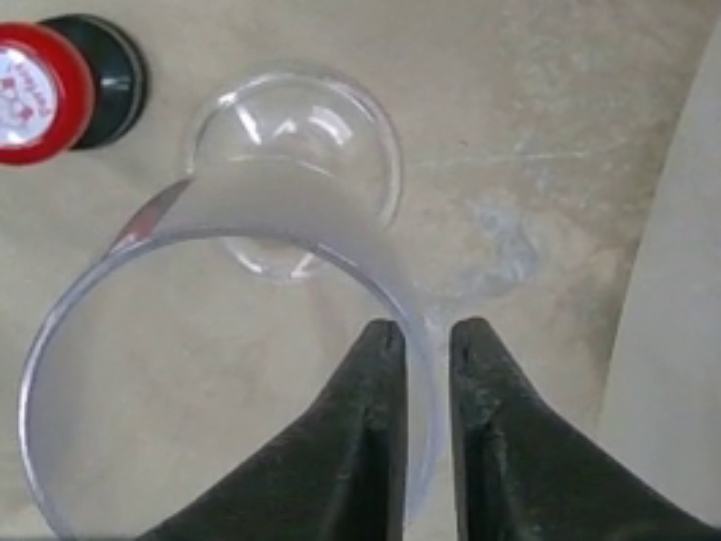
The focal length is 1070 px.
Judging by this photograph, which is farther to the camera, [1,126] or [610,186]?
[610,186]

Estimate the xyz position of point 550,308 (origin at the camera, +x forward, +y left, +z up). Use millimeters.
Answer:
(353, -63, -12)

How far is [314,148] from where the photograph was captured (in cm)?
34.1

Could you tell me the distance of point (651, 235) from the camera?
319mm

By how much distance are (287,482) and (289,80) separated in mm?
259

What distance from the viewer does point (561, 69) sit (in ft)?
1.10

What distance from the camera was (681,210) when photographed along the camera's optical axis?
0.30 m

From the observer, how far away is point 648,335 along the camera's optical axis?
29.8 cm

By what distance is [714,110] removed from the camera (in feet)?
0.96

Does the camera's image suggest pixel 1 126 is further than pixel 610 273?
No

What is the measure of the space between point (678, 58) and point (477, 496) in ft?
0.90

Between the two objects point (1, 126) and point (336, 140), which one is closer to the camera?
point (1, 126)

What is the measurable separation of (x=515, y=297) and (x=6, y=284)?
0.17m

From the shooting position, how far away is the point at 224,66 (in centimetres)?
33.6

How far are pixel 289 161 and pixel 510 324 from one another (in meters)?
0.09

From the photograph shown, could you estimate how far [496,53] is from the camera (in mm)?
334

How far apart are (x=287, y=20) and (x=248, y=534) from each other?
0.27 m

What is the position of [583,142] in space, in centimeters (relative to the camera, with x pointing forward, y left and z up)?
(34.1, -7.2, 4.1)

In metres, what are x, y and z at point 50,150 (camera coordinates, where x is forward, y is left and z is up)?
(0.271, 0.077, 0.030)

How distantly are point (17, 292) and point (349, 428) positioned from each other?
0.27m

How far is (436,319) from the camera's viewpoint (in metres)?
0.35
